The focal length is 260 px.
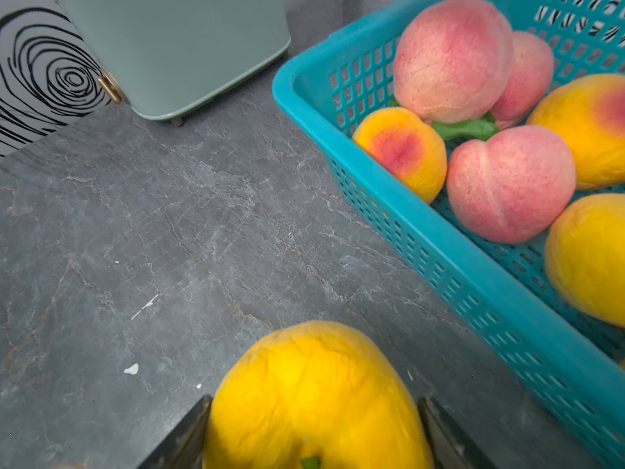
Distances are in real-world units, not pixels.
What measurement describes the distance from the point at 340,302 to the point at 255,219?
0.358 feet

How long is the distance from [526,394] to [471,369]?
31mm

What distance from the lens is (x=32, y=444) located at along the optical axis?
0.601 feet

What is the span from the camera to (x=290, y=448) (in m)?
0.075

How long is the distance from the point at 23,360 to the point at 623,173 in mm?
460

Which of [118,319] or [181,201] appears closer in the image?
[118,319]

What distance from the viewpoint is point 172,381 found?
0.190 m

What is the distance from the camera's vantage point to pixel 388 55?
0.204m

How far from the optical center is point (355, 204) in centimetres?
21.3

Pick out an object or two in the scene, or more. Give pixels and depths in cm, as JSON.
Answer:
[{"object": "round yellow toy peach", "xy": [311, 366], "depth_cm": 8.1}, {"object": "grey bench", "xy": [131, 227], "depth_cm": 26.7}, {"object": "turquoise lattice plastic basket", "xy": [449, 260], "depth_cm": 9.5}]

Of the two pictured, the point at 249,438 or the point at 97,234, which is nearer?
the point at 249,438

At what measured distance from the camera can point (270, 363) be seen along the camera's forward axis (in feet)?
0.276

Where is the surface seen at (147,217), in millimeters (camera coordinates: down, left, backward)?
(-16, 168, -270)

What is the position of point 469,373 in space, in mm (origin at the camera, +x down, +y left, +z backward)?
(83, -100, -166)

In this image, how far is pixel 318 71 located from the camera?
0.588 ft

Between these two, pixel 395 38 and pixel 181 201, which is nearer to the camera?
pixel 395 38

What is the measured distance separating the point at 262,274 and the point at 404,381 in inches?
5.01

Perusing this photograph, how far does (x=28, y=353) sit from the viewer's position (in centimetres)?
21.6
